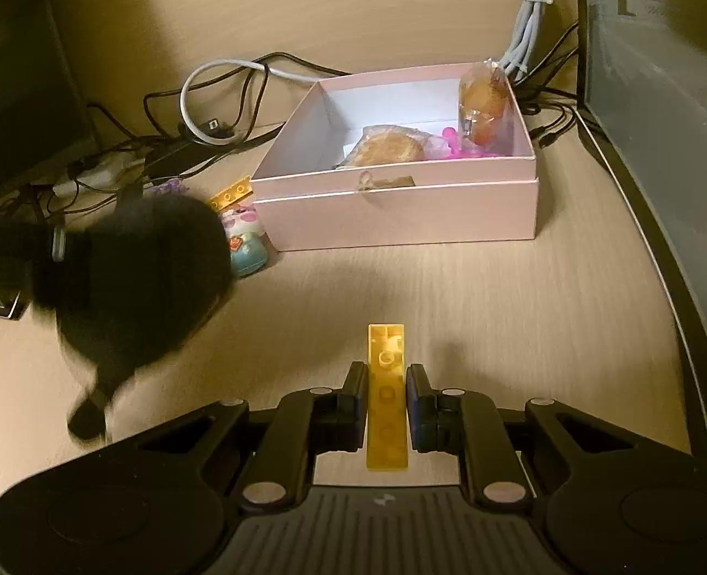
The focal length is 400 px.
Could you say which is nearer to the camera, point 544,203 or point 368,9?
point 544,203

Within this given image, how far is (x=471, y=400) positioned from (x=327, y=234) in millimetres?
223

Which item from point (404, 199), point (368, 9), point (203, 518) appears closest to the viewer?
point (203, 518)

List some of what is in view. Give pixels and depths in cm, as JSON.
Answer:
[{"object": "pink box", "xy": [396, 214], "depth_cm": 27.0}, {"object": "yellow flat brick", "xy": [388, 389], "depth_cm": 12.1}]

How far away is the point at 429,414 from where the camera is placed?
89 mm

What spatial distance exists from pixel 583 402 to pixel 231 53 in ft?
1.665

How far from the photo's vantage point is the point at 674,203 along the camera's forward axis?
6.94 inches

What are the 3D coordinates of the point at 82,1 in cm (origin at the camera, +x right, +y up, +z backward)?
(-39.3, 39.1, -36.7)

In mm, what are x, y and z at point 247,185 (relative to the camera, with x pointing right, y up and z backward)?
(-109, 102, -395)

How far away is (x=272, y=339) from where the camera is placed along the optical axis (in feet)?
0.868

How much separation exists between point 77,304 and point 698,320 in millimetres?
272

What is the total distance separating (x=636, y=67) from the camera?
0.196 m

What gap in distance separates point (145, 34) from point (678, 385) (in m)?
0.653

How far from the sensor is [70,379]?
287mm

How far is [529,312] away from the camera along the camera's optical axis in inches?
9.08

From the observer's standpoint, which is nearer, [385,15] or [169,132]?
[385,15]

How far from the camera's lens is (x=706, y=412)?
0.134m

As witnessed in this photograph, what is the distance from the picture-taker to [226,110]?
1.616ft
